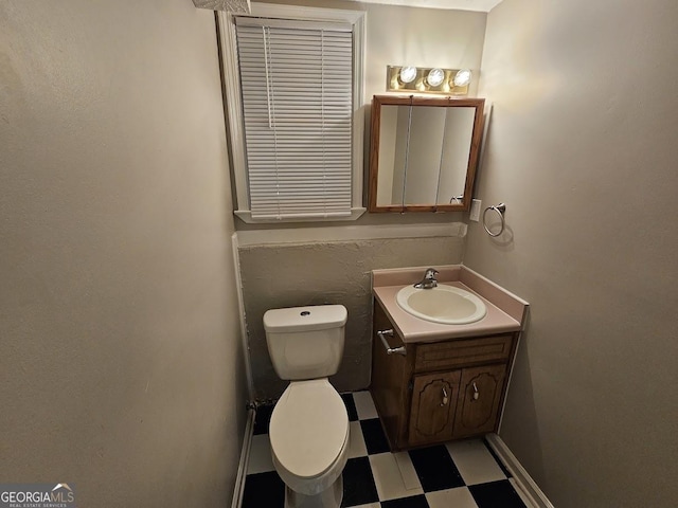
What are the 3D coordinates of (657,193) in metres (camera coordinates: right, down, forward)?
(0.89, -0.17, 0.82)

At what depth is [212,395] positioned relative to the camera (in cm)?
105

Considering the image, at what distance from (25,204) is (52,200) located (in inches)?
1.7

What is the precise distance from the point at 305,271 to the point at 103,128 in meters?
1.23

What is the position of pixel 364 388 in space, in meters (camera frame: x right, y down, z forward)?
(0.18, 0.91, 1.97)

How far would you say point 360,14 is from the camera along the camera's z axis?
136 cm

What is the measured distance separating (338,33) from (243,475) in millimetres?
2161

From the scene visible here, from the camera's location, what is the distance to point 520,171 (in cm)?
130

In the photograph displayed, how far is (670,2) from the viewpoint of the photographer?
77cm

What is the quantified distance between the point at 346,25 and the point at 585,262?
4.68ft

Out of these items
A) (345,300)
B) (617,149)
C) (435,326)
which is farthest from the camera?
(345,300)

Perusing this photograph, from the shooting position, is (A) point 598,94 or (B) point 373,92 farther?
(B) point 373,92

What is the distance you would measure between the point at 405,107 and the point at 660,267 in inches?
46.2

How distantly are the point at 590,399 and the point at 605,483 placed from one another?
0.28m

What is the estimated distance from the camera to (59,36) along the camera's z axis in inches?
16.1

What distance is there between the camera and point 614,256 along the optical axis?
3.05 feet

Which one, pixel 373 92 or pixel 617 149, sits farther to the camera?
pixel 373 92

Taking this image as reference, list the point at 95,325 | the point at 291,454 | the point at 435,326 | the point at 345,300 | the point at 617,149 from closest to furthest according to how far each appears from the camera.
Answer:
the point at 95,325, the point at 617,149, the point at 291,454, the point at 435,326, the point at 345,300

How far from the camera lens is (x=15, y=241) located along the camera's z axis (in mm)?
332

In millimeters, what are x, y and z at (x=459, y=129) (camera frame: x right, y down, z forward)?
(634, -656, 1539)

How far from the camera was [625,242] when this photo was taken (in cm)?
90

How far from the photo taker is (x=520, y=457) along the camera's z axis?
4.59 feet

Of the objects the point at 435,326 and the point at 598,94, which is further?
the point at 435,326
